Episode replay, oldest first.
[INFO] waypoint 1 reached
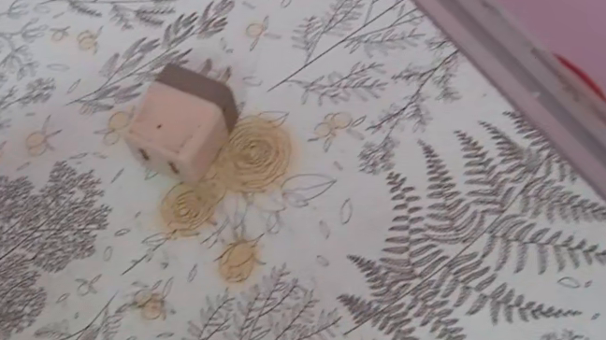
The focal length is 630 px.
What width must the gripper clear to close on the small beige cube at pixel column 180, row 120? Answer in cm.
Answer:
about 4.6 cm
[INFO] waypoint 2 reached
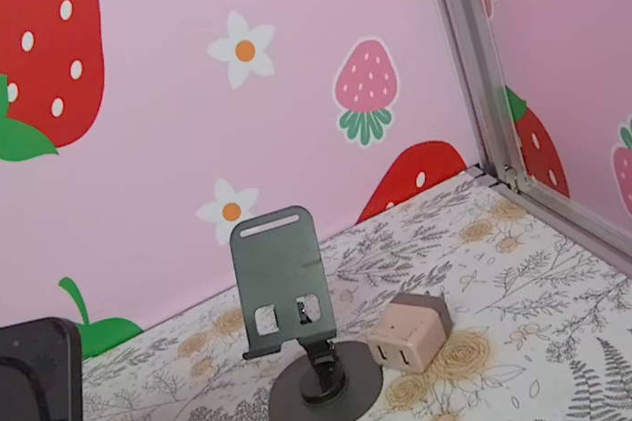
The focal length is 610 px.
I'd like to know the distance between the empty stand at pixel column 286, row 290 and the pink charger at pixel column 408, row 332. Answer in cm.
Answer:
about 8.2 cm
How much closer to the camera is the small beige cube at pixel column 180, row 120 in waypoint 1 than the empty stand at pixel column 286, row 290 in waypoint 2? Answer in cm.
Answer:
8.2 cm
